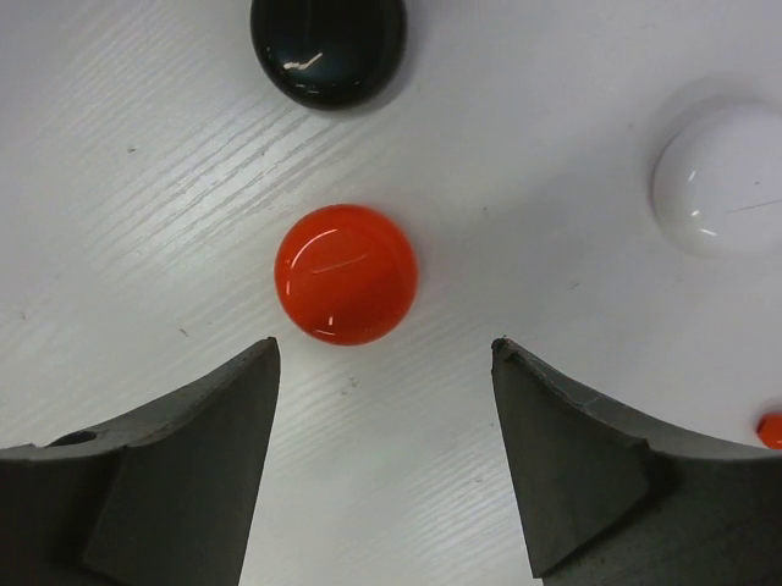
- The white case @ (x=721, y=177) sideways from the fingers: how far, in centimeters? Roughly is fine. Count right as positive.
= +11
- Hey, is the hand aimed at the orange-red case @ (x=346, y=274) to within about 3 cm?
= yes
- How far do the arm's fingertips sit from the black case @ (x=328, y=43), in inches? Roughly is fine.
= 4
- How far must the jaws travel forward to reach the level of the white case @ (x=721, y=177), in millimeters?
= 41
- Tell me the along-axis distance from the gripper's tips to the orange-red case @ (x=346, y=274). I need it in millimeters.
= 25
